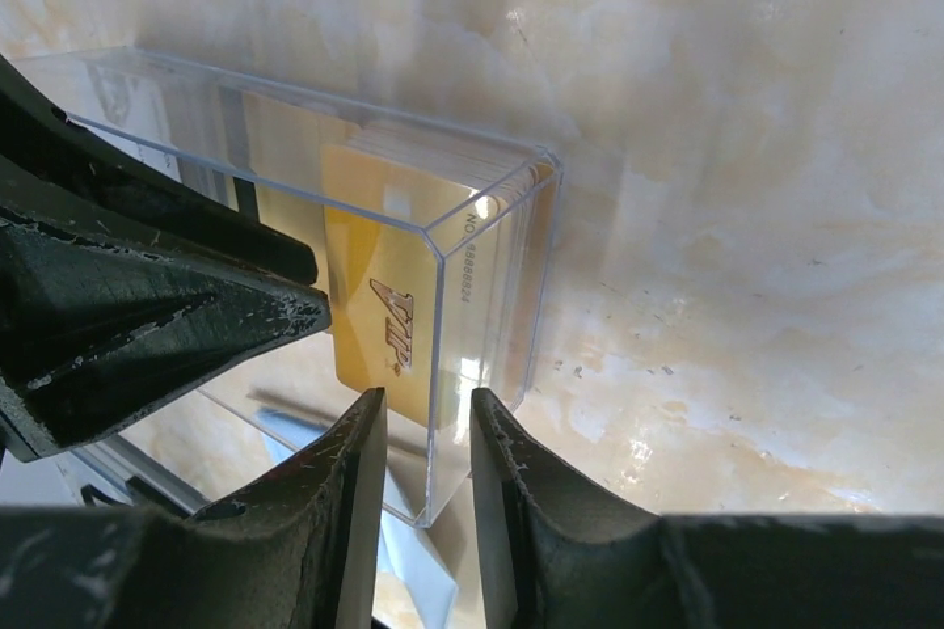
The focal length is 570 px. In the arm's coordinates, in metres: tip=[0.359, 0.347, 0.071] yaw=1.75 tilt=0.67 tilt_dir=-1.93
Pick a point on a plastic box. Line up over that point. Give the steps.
Plastic box: pixel (413, 197)
Where the gripper would land: (474, 354)
Offset right in the image ~ -0.015 m
Offset up in the image ~ 0.047 m
Image right, in the arm's axes = (cos(yaw), sin(yaw)) = (cos(1.75), sin(1.75)) = (-0.178, 0.984)
Image up, in the arm's axes = (-sin(yaw), cos(yaw)) = (-0.984, -0.178)
Move = offset right * image right + offset up * image up = -0.015 * (-0.178, 0.984) + 0.047 * (-0.984, -0.178) = (-0.044, -0.023) m
Goal = tip + move = (0.359, 0.347) + (-0.044, -0.023) = (0.315, 0.324) m
Length of the move = sqrt((-0.044)**2 + (-0.023)**2) = 0.050 m
Lined up to begin with (within 0.02 m)? 0.050 >= 0.02, so no
